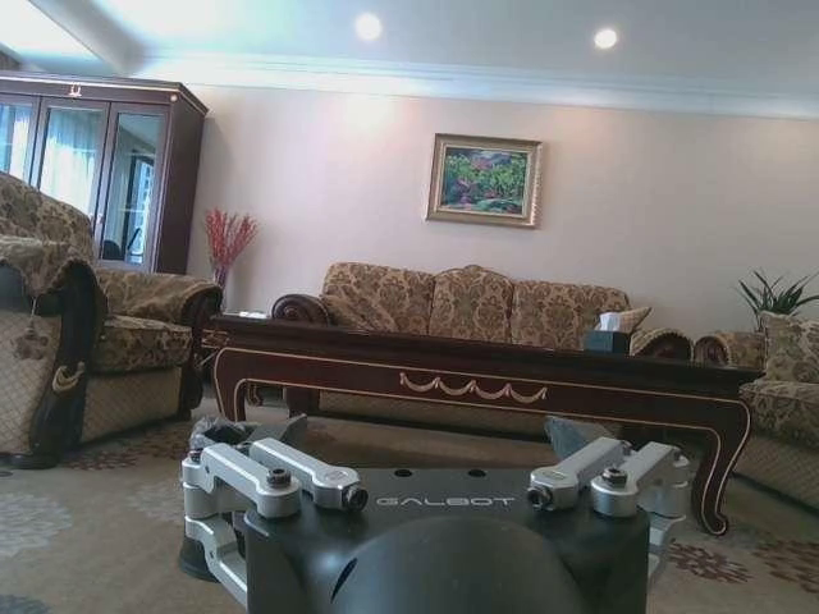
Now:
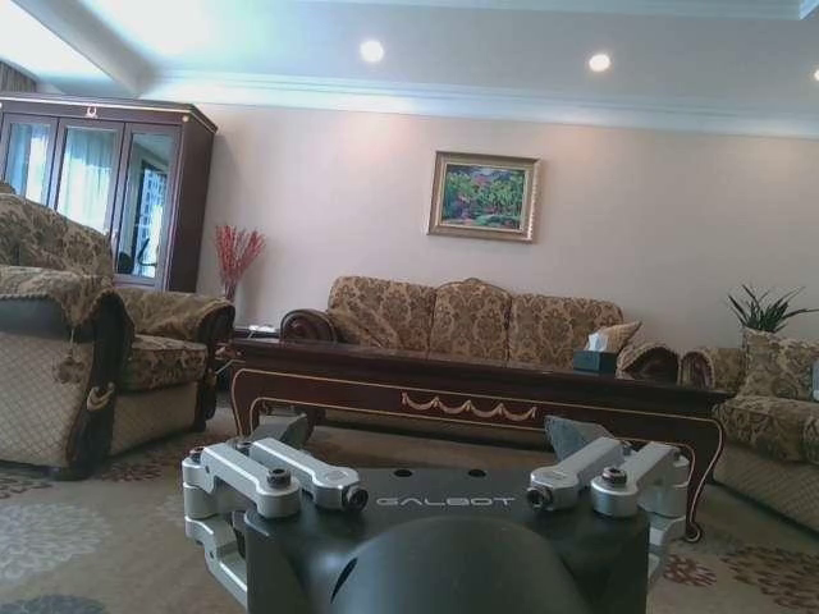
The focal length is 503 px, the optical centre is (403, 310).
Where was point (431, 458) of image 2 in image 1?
[431, 449]
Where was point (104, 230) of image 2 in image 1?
[88, 213]
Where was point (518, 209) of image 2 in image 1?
[521, 193]
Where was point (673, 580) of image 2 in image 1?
[704, 576]
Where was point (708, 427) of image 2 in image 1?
[734, 409]
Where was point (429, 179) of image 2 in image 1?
[428, 163]
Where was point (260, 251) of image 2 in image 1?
[252, 237]
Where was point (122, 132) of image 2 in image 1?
[107, 112]
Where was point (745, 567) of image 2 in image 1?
[780, 562]
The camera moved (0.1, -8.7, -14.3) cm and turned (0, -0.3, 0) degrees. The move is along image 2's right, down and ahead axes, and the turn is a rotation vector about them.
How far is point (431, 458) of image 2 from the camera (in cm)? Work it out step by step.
Same point in image 1: (431, 449)
Lens distortion: small
With the camera's turn undone = (431, 449) rotated by (0, 0.3, 0) degrees = (434, 449)
Parallax in y = 449 - 458 = -9 px, too small to triangulate
Estimated depth ≈ 237.0 cm
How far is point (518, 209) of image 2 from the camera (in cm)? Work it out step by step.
Same point in image 1: (521, 193)
Lens distortion: small
With the camera's turn undone = (521, 193) rotated by (0, 0.3, 0) degrees = (524, 193)
Parallax in y = 193 - 209 = -16 px
Pixels from centre = 193 - 310 = -117 px
Depth = (focal length * move down - pixels from centre * move ahead) / parallax = (503 * (-8.7) - (-117) * (-14.3)) / (-16) = (-4376.1 - 1673.1) / (-16) = -6049.2 / (-16) = 378.1 cm
